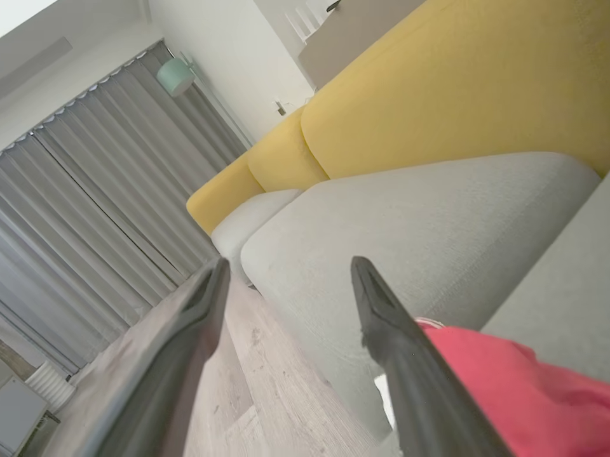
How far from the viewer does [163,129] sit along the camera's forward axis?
3.11 meters

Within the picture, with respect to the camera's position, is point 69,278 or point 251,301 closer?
point 251,301

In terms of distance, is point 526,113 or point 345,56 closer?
point 526,113

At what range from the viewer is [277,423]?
89.8cm

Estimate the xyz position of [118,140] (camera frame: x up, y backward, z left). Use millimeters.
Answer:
(868, -2967, 1833)

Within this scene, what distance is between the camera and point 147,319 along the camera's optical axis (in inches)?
112.66

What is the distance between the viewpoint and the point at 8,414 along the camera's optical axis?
168.9 centimetres

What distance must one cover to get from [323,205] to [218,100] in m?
2.43

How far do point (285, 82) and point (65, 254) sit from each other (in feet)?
8.72

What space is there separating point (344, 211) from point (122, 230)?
2889 millimetres

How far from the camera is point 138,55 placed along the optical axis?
295.4 cm

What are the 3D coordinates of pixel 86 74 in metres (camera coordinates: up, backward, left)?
(1.450, -2.796, 2.042)

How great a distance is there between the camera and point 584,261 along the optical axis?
32.2 centimetres

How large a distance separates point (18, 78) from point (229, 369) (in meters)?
3.12

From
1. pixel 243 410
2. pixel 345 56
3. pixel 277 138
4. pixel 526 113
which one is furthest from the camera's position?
pixel 277 138

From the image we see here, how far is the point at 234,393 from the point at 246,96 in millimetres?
2122

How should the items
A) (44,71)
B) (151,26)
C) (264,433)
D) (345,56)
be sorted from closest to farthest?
(264,433)
(345,56)
(44,71)
(151,26)

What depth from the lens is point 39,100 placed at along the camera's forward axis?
2669 mm

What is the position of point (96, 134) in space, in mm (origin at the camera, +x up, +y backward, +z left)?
(910, -2895, 2016)

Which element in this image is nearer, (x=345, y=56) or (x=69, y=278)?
(x=345, y=56)

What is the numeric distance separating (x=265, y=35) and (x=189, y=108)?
1.79 m

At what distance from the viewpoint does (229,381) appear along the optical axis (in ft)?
3.99

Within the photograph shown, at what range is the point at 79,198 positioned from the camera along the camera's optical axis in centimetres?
286.7
